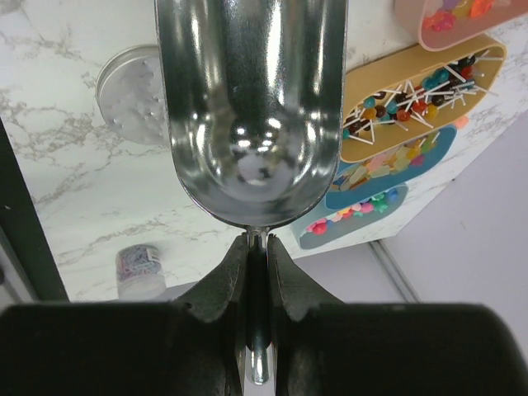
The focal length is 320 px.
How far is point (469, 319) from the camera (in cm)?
3.2
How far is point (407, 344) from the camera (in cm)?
3.1
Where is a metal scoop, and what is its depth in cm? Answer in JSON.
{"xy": [252, 68], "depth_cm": 10.2}
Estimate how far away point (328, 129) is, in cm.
11.5
